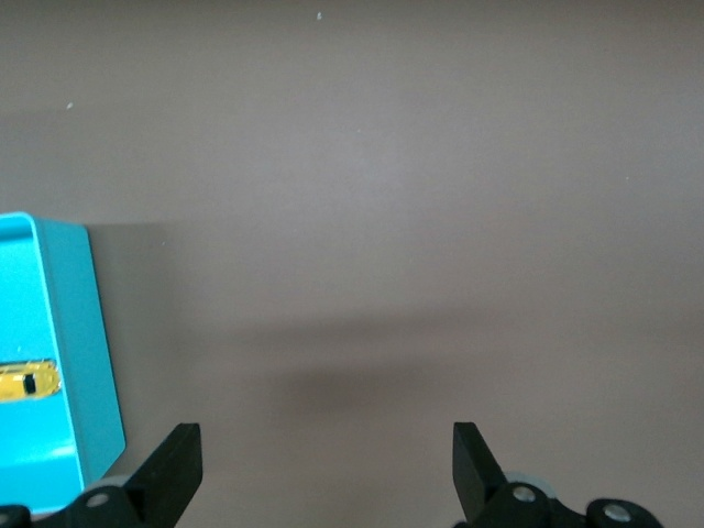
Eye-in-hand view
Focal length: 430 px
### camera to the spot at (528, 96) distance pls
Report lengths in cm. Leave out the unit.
51.9

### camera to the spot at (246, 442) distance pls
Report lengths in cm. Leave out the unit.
55.9

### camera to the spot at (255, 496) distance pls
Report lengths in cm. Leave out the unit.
56.7

